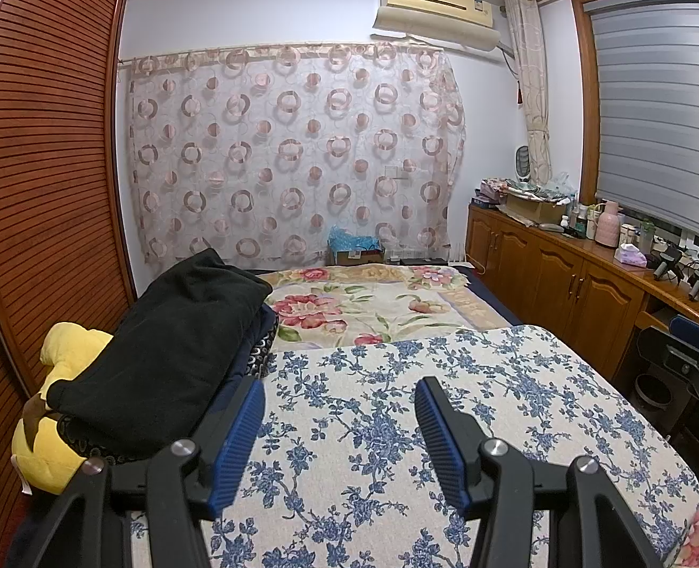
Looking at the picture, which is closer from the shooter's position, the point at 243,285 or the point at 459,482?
the point at 459,482

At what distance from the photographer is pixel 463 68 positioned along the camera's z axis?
1888 millimetres

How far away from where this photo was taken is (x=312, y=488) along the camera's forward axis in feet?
0.859

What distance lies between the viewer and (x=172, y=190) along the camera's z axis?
186.1cm

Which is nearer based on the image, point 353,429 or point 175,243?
point 353,429

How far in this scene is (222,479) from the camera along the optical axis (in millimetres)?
66

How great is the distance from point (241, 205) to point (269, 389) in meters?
1.833

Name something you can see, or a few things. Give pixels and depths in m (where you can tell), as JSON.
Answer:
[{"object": "air conditioner", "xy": [435, 2]}, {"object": "blue-flowered cover", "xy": [455, 396]}, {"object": "window blind", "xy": [675, 122]}, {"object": "sheer curtain", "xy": [292, 154], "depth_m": 1.954}]

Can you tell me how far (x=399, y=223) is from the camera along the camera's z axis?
2217mm

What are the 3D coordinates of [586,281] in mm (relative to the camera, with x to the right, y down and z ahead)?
(1120, -26, 1245)

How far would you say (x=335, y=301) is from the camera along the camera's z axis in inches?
50.20

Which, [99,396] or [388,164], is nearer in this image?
[99,396]

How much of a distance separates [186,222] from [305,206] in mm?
815

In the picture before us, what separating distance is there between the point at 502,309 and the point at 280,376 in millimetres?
1101

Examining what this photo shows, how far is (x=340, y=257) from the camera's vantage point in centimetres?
203.4

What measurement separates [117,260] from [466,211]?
222.7cm

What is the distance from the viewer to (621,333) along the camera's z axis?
3.386 feet

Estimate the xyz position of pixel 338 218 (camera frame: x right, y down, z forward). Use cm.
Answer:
(-7.4, -43.9, 216.3)
